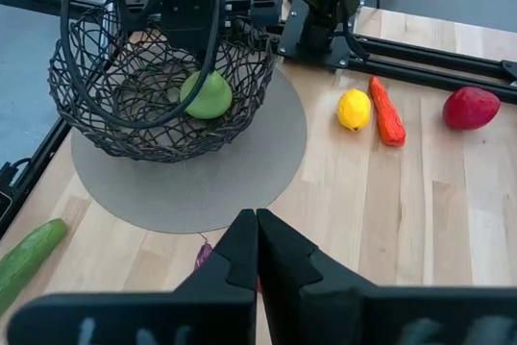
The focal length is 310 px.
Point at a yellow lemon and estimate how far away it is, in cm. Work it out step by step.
Location: (355, 104)
Endpoints: (354, 89), (354, 131)
Size in pixels = 131 - 89 = 42 px
Actual size ~ 6.5 cm
Depth = focal length * actual size / size in pixels = 310 * 6.5 / 42 = 48.0 cm
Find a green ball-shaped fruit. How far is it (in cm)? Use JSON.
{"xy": [209, 105], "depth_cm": 44.1}
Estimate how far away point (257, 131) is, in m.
0.499
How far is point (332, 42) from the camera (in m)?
0.552
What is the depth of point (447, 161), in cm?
47.2
